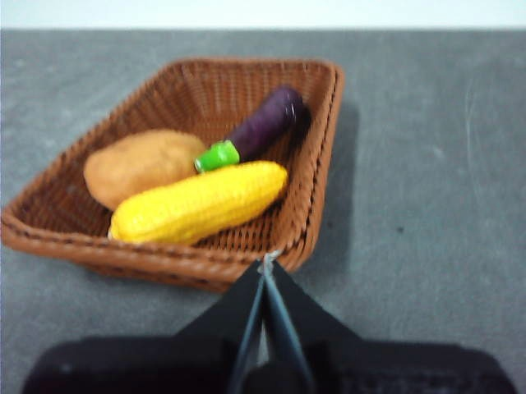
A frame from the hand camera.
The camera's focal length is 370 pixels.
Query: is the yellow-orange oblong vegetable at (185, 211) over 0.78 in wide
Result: Yes
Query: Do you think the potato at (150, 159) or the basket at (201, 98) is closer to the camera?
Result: The potato
